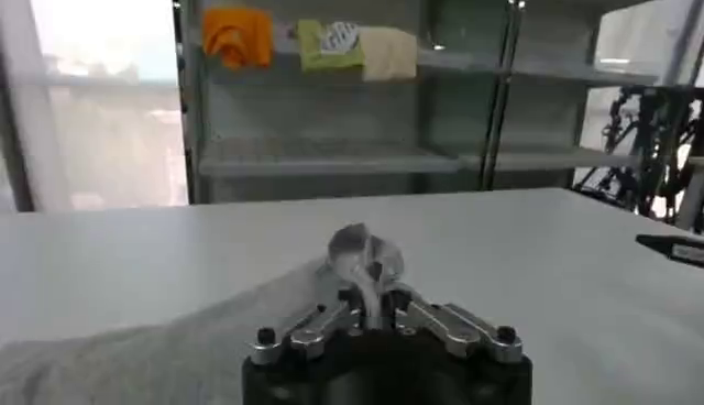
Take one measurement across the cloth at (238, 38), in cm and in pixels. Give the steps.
Physical span ≈ 18.3 cm
Edge pixels: (202, 38), (272, 38)
Apparent span = 272 - 202 = 70 px
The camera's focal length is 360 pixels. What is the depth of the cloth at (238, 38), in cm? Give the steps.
Distance = focal length * physical span / apparent span = 360 * 18.3 / 70 = 94.1 cm
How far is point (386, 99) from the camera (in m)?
1.570
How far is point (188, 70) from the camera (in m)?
0.929
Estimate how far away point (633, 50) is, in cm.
195.7
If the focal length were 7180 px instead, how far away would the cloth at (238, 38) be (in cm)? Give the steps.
Distance = focal length * physical span / apparent span = 7180 * 18.3 / 70 = 1877.1 cm
